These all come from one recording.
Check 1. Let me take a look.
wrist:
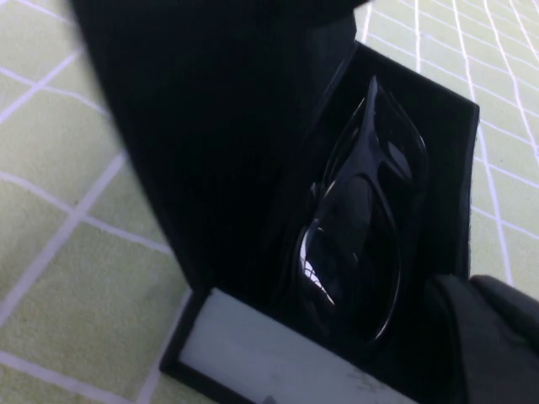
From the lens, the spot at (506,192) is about 25cm away.
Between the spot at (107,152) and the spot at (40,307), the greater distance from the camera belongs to the spot at (107,152).
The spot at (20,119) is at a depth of 17cm.
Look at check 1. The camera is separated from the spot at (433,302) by 10cm.
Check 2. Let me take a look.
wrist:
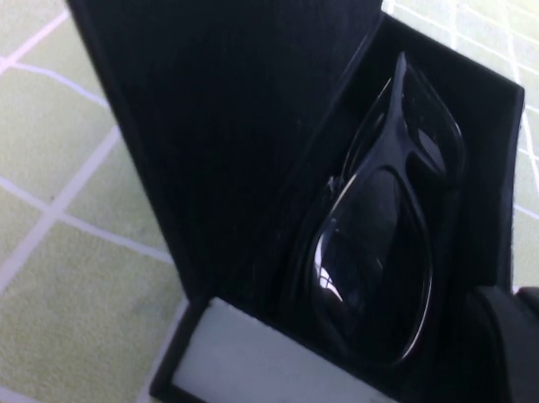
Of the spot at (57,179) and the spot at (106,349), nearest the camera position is the spot at (106,349).
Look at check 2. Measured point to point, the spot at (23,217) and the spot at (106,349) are 4cm apart.
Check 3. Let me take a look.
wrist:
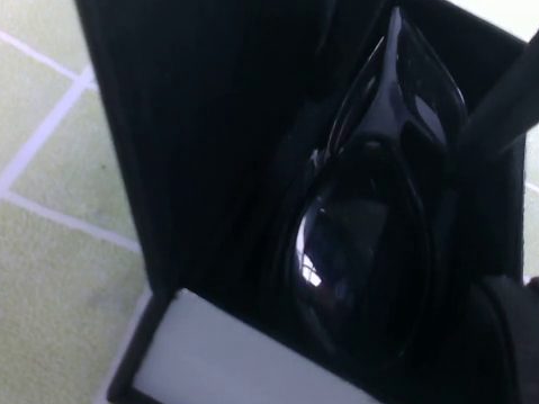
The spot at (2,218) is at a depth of 15cm.
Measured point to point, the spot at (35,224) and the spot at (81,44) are 7cm apart.
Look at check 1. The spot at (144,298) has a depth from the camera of 14cm.
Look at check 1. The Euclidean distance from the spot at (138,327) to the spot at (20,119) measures 9cm.
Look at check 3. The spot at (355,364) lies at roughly 12cm from the camera.
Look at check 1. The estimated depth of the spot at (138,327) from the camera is 14cm.
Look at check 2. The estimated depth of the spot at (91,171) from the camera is 17cm.
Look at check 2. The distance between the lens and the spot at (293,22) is 15cm.
